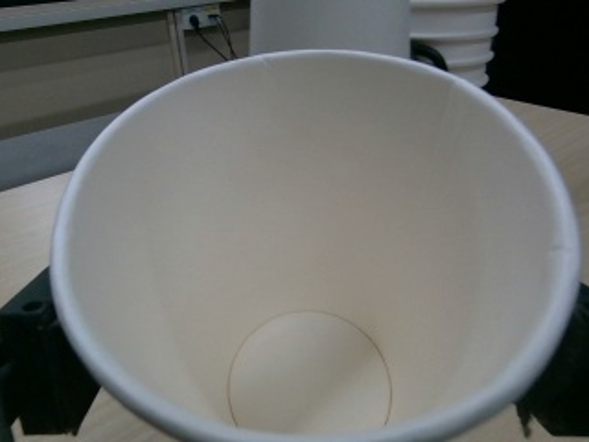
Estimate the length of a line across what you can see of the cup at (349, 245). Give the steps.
Real size ≈ 8.1 cm
Edges: (54, 245), (578, 245)
Size in pixels = 578 − 54 = 524 px
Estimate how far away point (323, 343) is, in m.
0.139
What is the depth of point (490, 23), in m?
0.229
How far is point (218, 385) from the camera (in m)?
0.122
